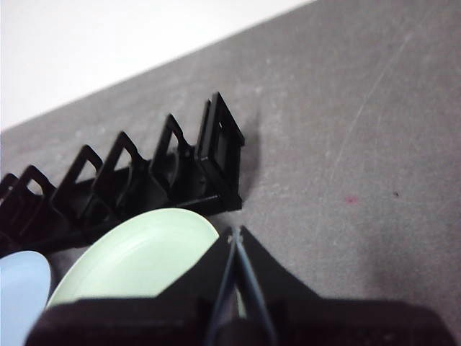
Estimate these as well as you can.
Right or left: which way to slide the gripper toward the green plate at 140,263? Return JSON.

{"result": "left"}

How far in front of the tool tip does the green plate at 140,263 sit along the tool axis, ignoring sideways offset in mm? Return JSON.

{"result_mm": 190}

